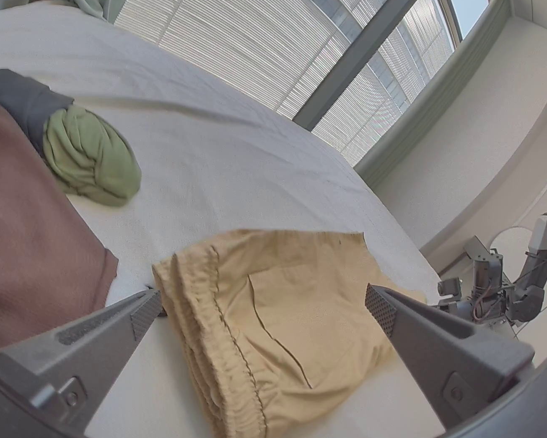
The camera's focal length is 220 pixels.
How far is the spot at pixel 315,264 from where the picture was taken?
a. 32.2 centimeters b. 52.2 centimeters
a

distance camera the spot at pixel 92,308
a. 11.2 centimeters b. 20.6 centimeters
a

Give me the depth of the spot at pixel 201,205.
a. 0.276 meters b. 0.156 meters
a

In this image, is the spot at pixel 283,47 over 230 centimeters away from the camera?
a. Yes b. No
b

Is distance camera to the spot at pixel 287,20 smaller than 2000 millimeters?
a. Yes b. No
a

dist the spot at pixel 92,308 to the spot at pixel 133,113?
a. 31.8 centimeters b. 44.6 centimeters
a

